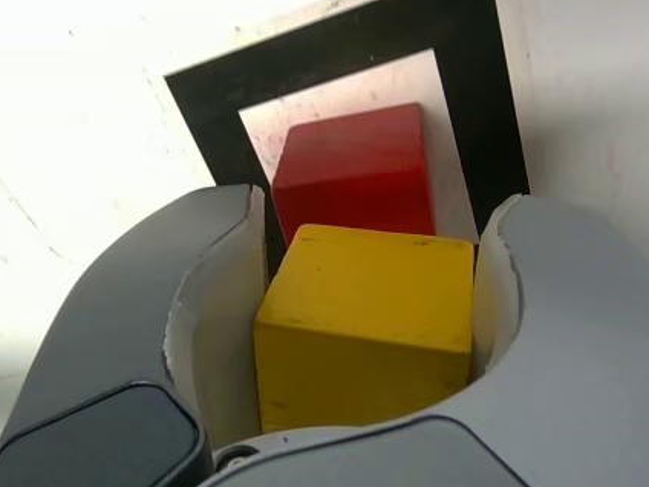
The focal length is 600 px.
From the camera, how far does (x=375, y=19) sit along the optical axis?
0.169 meters

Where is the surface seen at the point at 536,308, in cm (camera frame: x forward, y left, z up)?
(7.8, -2.6, -0.8)

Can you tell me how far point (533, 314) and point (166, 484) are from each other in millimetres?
48

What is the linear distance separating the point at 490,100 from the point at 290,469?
147mm

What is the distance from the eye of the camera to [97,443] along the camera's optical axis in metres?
0.066

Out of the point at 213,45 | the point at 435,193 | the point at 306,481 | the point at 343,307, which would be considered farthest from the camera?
the point at 435,193

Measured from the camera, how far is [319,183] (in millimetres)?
156

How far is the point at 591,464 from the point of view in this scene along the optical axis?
6.0 cm

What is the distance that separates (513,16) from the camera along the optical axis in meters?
0.166

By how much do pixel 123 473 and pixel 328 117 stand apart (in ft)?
0.465

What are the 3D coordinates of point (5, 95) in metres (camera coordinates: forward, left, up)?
(0.190, 0.107, 0.050)

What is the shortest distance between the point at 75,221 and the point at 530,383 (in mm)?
192

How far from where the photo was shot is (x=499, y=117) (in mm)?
183

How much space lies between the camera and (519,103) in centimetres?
18.0

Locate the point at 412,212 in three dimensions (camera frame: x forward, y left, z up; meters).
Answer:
(0.158, -0.022, 0.008)

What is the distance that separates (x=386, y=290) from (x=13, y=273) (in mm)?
186

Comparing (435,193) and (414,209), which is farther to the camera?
(435,193)

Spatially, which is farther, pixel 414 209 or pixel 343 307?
pixel 414 209

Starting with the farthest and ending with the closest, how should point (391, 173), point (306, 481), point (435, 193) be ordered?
point (435, 193) > point (391, 173) > point (306, 481)

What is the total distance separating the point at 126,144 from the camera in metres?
0.198

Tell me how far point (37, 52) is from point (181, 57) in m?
0.048

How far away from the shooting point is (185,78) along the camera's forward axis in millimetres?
183

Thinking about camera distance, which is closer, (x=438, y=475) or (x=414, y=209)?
(x=438, y=475)
